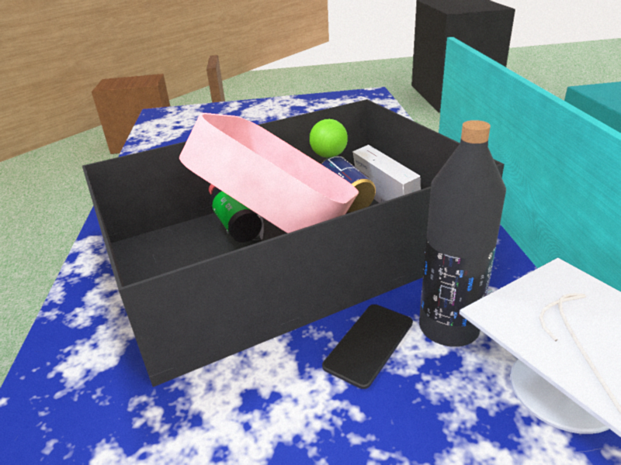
The distance between the camera and the surface at (109, 207) comes out to 0.924 m.
Depth comparison of the bin at pixel (263, 176) and the box at pixel (386, 174): the farther is the box.
The camera is separated from the bottle at pixel (460, 237) by 0.591 m.
The phone at pixel (367, 346) sits 0.690 m from the camera.
Between the surface at (296, 373) and the surface at (220, 251), the object deeper in the scene is the surface at (220, 251).
